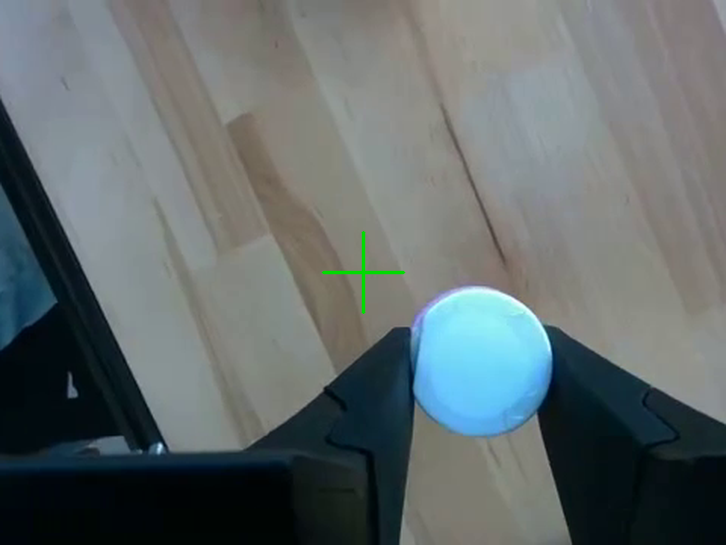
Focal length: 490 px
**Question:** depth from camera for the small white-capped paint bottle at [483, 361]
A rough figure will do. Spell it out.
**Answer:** four inches

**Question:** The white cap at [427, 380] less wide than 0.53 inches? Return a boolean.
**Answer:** false

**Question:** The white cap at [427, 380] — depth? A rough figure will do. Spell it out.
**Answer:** four inches

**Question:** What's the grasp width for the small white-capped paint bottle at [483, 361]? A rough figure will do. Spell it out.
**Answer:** one inch

